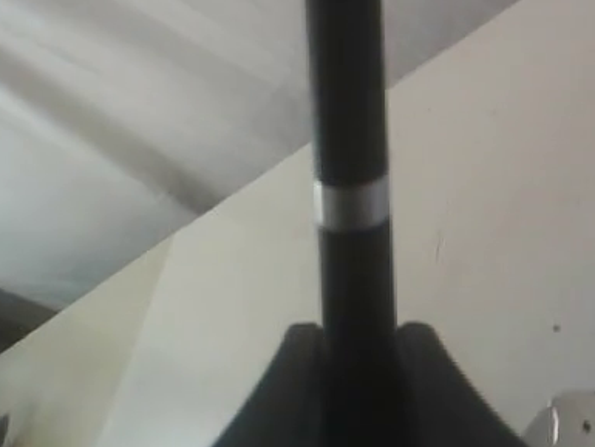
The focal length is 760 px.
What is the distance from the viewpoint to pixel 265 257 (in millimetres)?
945

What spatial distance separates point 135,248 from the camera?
1.734m

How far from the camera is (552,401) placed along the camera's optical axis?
0.459 m

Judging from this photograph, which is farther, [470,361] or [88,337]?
[88,337]

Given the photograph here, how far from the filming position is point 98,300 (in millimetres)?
1554

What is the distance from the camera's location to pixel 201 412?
883 millimetres

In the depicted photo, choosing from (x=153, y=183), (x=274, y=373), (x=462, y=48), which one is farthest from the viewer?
(x=153, y=183)

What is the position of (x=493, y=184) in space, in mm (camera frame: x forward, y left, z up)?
(615, -161, 32)

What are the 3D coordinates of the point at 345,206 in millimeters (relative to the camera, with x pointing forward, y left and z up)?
(92, -6, 2)

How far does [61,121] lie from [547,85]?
3.097ft

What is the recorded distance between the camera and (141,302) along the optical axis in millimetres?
1301

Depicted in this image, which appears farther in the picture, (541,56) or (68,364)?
(68,364)

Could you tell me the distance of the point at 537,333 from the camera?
498 mm

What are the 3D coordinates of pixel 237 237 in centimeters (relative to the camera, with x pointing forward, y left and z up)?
(106.3, 8.3, -1.9)

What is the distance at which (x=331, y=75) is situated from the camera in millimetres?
88

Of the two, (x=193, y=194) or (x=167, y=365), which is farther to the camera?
(x=193, y=194)

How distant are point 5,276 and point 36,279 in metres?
0.094

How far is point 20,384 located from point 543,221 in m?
1.497

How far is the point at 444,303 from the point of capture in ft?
1.960

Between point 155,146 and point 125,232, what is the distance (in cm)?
39.3

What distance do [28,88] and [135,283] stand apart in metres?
0.377

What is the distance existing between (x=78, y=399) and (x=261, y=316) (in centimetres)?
58.9

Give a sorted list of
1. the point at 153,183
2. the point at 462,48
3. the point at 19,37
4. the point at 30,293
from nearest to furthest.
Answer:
the point at 462,48 < the point at 19,37 < the point at 153,183 < the point at 30,293
